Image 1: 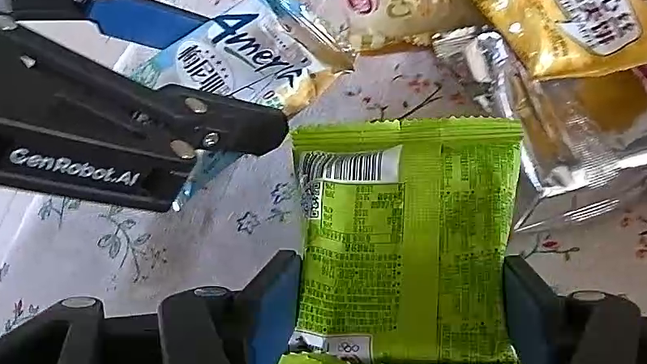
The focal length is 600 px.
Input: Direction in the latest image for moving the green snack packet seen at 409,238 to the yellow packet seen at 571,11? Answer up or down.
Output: Up
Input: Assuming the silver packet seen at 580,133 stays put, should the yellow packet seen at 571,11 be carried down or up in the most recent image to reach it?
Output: Down
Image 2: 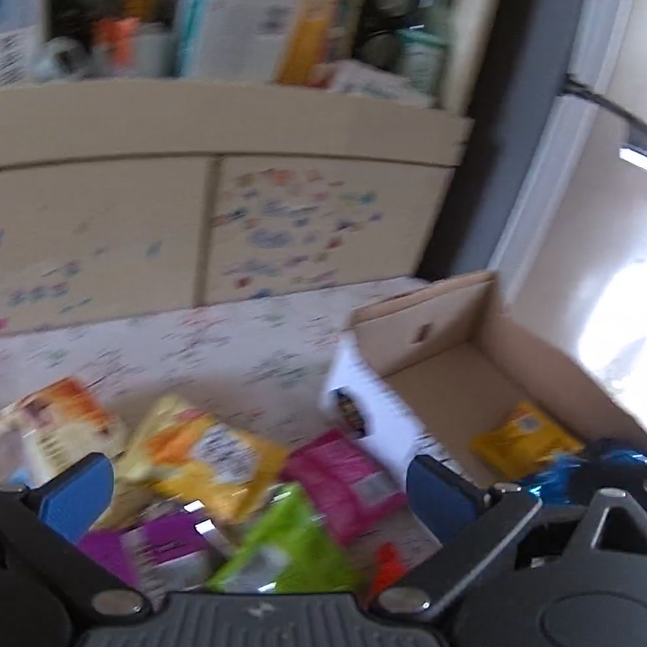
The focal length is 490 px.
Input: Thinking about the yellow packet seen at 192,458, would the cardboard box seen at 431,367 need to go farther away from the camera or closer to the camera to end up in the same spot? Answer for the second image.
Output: Closer
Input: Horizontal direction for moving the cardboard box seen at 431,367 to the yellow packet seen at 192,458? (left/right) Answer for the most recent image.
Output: Left
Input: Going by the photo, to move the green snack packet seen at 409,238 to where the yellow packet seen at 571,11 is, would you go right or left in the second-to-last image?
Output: Right
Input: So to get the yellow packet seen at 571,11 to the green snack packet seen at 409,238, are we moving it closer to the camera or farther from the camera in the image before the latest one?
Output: Closer
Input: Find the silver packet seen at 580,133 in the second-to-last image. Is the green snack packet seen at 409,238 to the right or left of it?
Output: Left
